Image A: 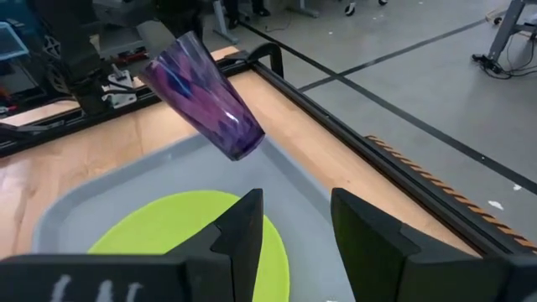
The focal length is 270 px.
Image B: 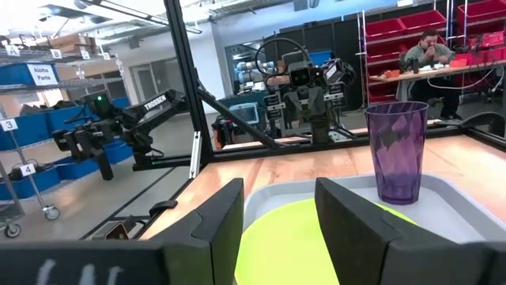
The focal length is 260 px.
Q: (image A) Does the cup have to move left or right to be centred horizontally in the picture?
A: right
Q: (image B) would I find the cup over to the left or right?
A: right
